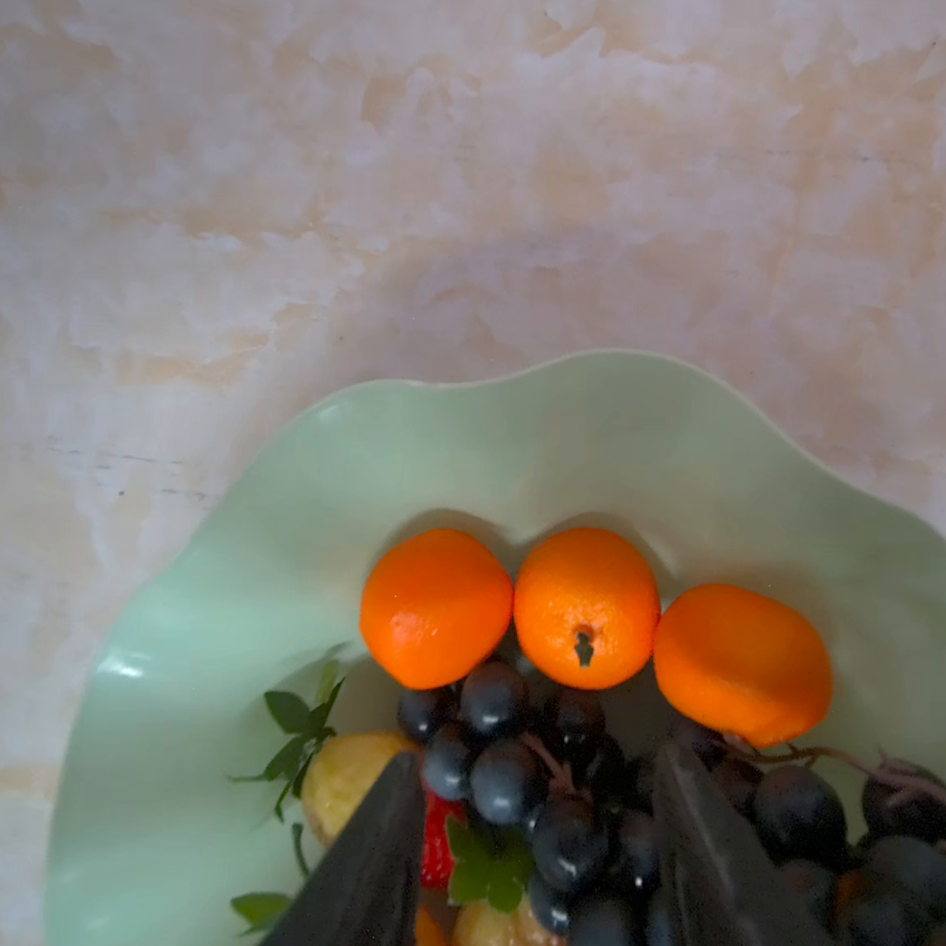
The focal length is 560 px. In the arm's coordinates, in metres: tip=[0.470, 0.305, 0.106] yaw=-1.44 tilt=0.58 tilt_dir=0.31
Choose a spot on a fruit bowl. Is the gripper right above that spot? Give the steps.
Fruit bowl: at (538, 400)
Where the gripper would land: (555, 682)
Offset right in the picture ≈ -0.002 m
Offset up in the picture ≈ 0.067 m
Picture right, in the arm's axes = (cos(yaw), sin(yaw)) = (cos(-1.44), sin(-1.44)) = (0.130, -0.991)
Picture up, in the arm's axes = (-sin(yaw), cos(yaw)) = (0.991, 0.130)
Move = offset right * picture right + offset up * picture up = -0.002 * (0.130, -0.991) + 0.067 * (0.991, 0.130) = (0.066, 0.011) m
Target = tip + move = (0.470, 0.305) + (0.066, 0.011) = (0.536, 0.316) m
Length of the move = sqrt(0.066^2 + 0.011^2) = 0.067 m
Lined up (within 0.02 m)? 0.067 >= 0.02, so no
